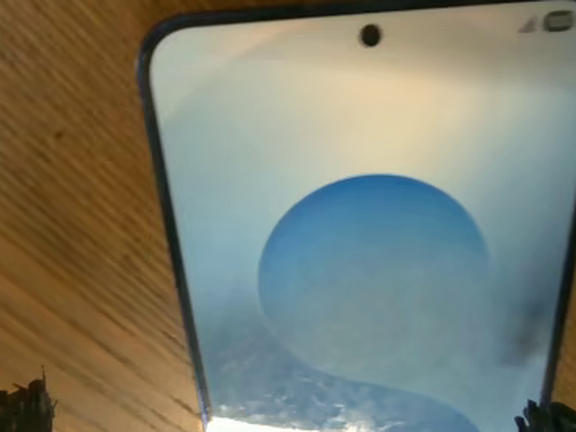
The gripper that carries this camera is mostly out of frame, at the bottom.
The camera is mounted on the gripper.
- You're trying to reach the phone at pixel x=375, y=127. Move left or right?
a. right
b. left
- a
